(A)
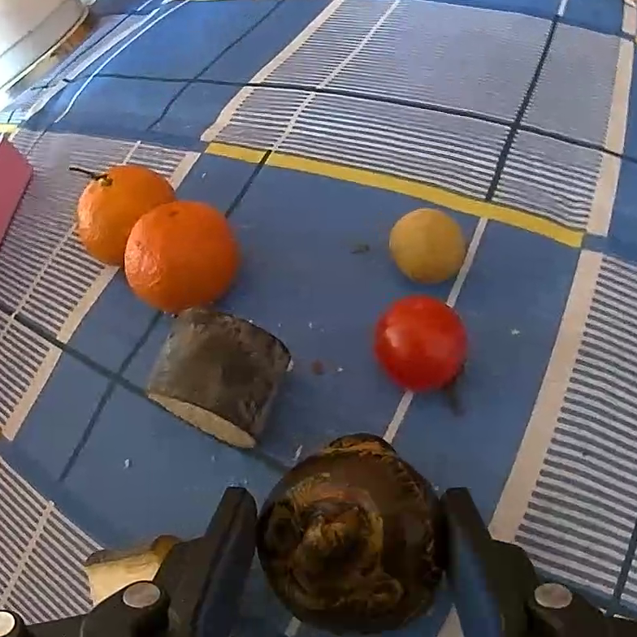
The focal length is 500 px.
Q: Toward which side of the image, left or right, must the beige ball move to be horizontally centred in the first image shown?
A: Left
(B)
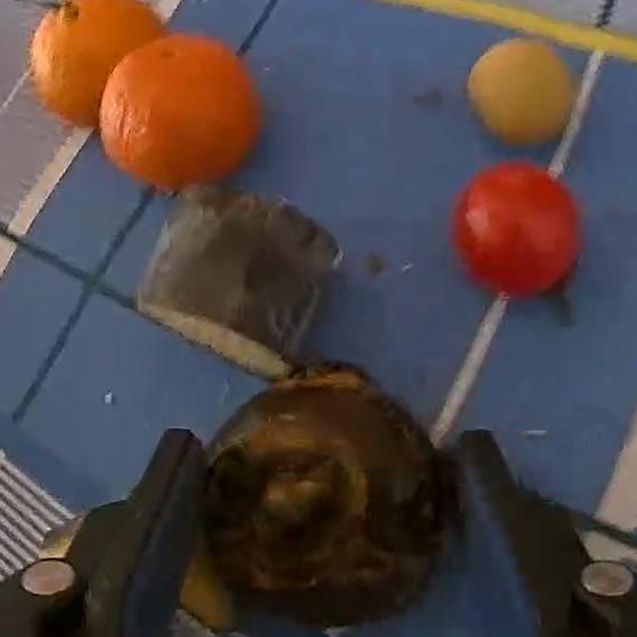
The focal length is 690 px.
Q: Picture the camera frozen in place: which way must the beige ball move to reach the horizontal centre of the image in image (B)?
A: Left
